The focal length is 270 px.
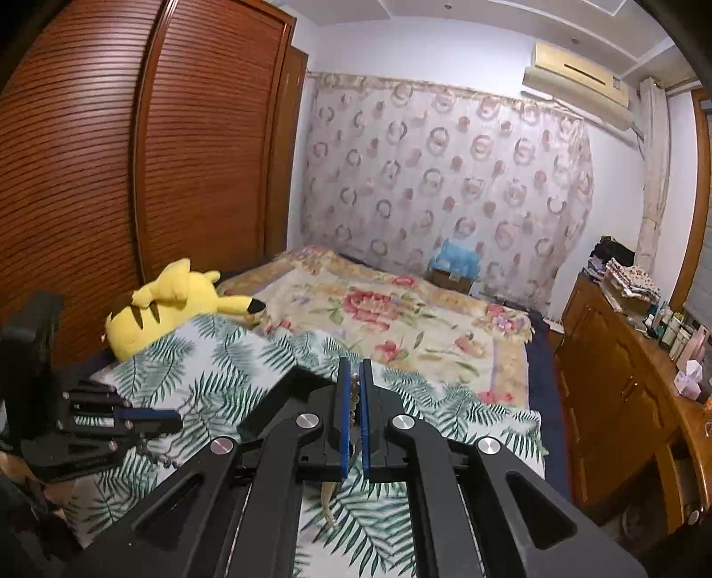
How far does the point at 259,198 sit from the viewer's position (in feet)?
4.262

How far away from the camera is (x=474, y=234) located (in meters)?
1.875

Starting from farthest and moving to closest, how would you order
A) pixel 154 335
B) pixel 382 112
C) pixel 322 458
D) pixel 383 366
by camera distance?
pixel 382 112 → pixel 383 366 → pixel 154 335 → pixel 322 458

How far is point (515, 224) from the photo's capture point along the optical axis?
1.699 m

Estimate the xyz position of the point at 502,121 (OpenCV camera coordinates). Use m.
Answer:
(1.052, -1.269, 1.431)

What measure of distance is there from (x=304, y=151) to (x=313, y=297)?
1.585 m

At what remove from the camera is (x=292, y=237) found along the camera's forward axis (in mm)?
2524

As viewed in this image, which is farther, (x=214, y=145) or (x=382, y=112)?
(x=382, y=112)

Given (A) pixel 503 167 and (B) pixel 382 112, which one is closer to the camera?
(A) pixel 503 167

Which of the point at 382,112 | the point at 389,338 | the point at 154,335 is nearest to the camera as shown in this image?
the point at 154,335

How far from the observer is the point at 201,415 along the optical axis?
0.319 metres

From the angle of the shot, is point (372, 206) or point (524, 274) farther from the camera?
point (372, 206)

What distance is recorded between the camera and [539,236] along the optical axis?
1.621 m

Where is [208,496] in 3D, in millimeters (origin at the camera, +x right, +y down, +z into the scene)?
(-35, 47, 46)

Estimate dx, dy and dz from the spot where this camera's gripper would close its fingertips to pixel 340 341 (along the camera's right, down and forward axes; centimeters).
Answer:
(-5.1, 10.9, 82.6)

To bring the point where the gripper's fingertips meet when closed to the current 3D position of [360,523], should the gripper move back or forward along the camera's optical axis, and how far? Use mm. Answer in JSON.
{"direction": "forward", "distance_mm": 99}

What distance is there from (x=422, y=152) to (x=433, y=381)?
5.468ft

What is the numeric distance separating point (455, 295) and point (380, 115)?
149.2 centimetres

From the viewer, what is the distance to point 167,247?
88.9 centimetres

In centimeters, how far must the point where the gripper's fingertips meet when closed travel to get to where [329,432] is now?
5.3

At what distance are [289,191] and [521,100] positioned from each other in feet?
6.905

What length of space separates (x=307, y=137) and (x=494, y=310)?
1.997 meters

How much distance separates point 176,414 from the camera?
0.585 ft

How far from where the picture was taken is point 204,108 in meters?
0.770

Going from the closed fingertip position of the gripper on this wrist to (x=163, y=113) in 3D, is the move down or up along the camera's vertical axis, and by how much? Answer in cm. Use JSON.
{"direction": "up", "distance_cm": 69.9}

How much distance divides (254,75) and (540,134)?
6.040 ft

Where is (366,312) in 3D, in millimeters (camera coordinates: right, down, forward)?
(51, 52, 1172)
